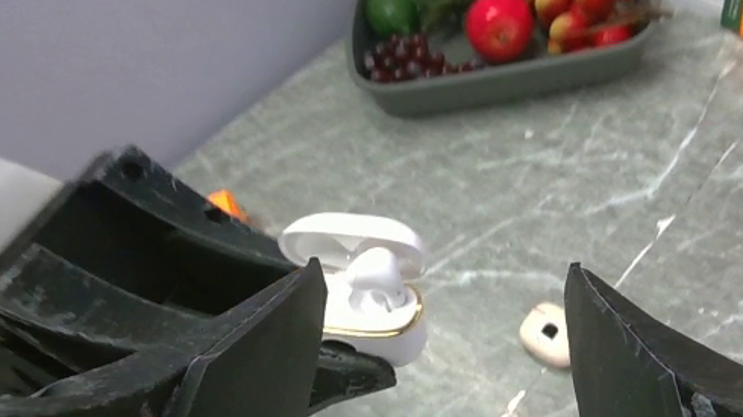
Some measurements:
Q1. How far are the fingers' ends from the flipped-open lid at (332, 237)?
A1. About 0.067 meters.

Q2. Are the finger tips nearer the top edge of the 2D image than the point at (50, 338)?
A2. Yes.

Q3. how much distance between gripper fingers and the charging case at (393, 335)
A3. About 0.055 meters.

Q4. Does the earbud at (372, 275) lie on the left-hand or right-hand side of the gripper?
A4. Left.

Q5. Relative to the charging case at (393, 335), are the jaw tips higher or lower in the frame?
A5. Higher.

